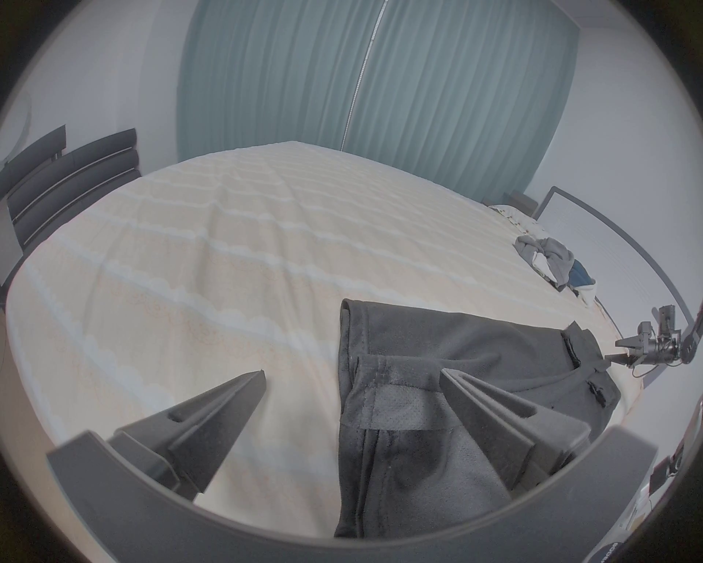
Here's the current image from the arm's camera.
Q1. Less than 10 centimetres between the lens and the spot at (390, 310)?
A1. No

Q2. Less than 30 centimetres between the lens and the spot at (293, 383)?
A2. Yes

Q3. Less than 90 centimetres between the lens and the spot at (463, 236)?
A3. Yes

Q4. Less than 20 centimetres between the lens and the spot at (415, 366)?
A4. Yes

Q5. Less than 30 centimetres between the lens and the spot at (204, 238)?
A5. Yes

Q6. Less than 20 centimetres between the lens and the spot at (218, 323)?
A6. Yes

